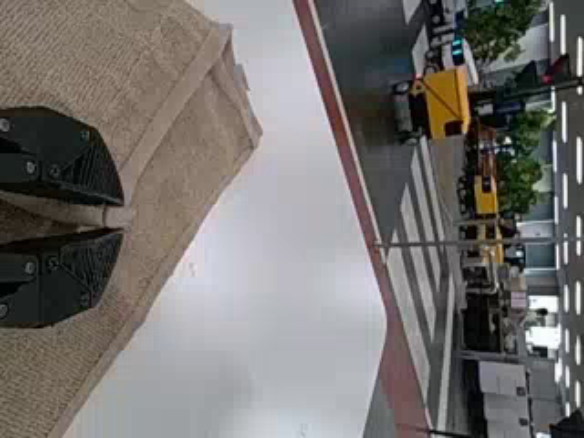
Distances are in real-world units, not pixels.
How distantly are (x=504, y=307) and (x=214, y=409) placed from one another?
31.345 ft

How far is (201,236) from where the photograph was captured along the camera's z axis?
12.07 inches

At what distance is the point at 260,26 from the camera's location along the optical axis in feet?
1.34

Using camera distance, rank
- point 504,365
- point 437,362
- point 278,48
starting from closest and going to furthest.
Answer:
1. point 278,48
2. point 437,362
3. point 504,365

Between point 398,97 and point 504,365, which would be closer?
point 398,97

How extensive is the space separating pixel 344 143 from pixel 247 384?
2.83m

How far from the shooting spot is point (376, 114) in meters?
4.02

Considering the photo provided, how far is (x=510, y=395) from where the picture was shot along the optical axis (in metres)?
7.29

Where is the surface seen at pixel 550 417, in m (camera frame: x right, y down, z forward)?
(5.268, 4.069, 8.583)

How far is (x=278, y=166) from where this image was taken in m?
0.42

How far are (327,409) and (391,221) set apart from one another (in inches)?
148.29

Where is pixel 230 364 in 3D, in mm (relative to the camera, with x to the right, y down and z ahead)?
(-52, 123, 333)

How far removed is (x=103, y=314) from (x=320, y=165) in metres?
0.35

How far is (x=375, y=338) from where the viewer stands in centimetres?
65.6

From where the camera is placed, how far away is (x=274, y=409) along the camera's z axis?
0.39 meters

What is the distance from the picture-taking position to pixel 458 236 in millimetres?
8073

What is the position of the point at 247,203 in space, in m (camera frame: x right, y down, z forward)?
(-0.042, -0.014, 0.366)

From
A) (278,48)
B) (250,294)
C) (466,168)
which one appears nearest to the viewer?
(250,294)

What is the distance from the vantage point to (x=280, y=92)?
43.5 cm

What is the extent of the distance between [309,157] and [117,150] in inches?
11.36

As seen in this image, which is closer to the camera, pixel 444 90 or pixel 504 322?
pixel 444 90

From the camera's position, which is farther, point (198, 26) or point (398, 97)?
point (398, 97)

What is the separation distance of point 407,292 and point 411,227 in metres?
0.85
